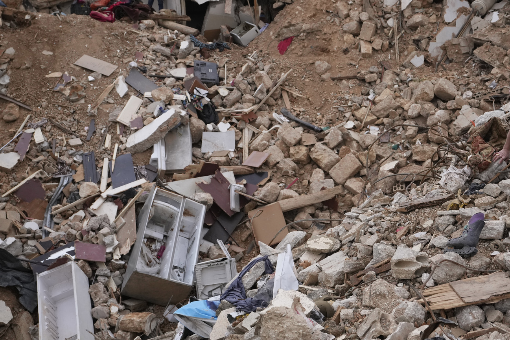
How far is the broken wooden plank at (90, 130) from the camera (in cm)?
644.9
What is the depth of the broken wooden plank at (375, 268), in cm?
375.6
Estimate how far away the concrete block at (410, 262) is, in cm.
347.3
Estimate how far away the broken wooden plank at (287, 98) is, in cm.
755.5
